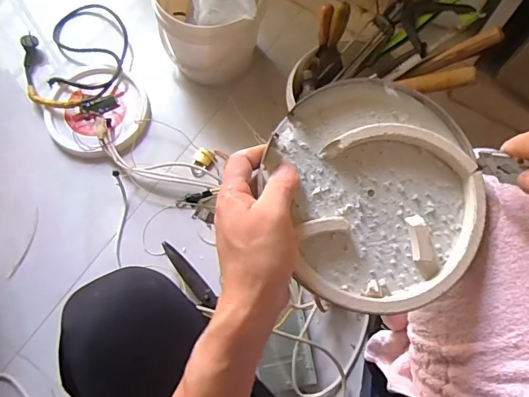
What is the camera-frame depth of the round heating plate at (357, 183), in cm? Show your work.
Edges: (371, 79), (371, 315)
Physical span parallel to the image plane ≈ 20.2 cm
Span in pixels = 315 - 79 = 236 px
Focal length ≈ 430 px
Depth = focal length × physical span / span in pixels = 430 × 20.2 / 236 = 36.8 cm
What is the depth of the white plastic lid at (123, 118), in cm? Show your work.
Edges: (41, 110), (151, 110)
Physical span parallel to the image plane ≈ 24.5 cm
Span in pixels = 151 - 41 = 110 px
Depth = focal length × physical span / span in pixels = 430 × 24.5 / 110 = 95.8 cm
